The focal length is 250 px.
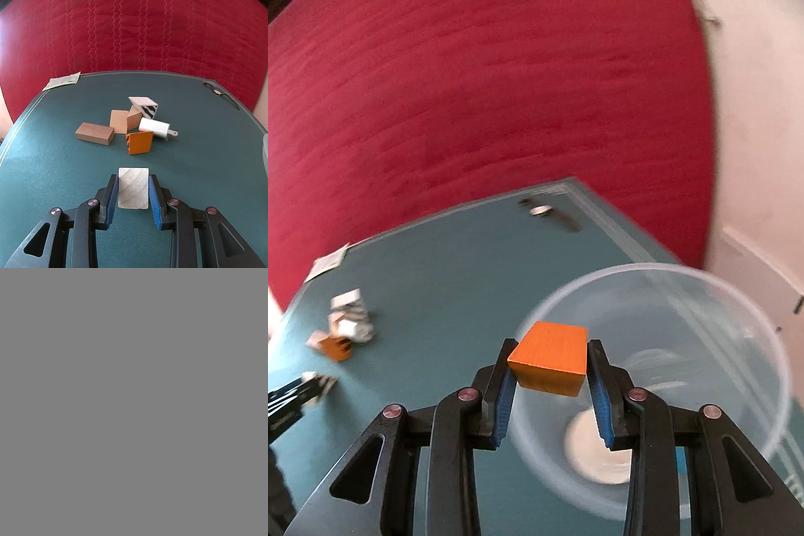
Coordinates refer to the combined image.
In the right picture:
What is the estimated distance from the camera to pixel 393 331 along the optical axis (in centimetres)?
28.1

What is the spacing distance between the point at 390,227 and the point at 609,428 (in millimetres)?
693

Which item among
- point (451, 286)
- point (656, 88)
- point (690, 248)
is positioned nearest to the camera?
point (451, 286)

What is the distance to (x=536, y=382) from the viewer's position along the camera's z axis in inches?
3.98

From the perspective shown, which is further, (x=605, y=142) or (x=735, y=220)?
(x=735, y=220)

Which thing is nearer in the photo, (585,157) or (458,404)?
(458,404)

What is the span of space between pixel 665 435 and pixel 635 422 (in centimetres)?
1.4

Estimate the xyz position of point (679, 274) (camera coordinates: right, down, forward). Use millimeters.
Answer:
(144, 6, 227)

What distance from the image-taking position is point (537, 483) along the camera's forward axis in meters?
0.130

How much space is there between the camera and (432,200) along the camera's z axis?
0.591m

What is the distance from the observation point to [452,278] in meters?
0.350

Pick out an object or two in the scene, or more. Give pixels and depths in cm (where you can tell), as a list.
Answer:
- clear plastic bowl (752, 313)
- orange wooden block (550, 358): 10.1 cm

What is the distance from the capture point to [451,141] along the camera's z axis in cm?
52.9

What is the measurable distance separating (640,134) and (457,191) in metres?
0.493

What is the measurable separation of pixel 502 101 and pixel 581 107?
18.8 cm

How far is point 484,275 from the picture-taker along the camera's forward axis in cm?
34.0

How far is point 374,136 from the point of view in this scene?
0.477 meters

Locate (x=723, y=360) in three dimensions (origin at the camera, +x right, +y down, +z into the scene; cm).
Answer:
(16.6, 8.0, 17.1)
